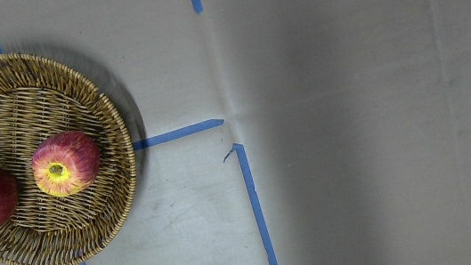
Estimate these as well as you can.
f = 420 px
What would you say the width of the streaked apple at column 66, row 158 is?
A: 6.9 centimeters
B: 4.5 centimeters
A
